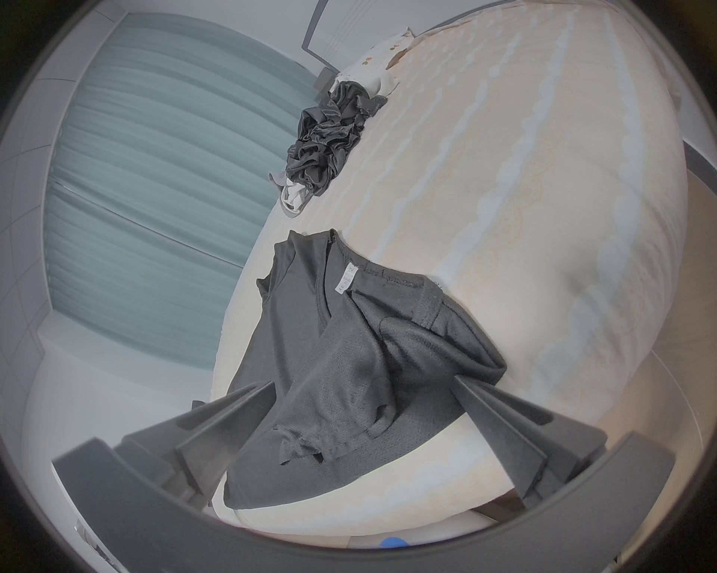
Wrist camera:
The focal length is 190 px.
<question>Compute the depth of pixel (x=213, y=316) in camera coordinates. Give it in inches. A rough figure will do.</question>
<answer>68in.</answer>
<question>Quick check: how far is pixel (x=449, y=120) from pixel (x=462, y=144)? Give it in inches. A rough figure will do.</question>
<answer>2in.</answer>
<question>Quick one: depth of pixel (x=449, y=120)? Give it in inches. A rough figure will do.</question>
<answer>6in.</answer>
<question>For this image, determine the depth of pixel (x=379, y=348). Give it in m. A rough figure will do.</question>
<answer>0.12m.</answer>
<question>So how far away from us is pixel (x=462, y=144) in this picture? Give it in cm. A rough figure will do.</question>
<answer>13cm.</answer>
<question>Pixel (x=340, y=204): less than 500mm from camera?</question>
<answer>Yes.</answer>
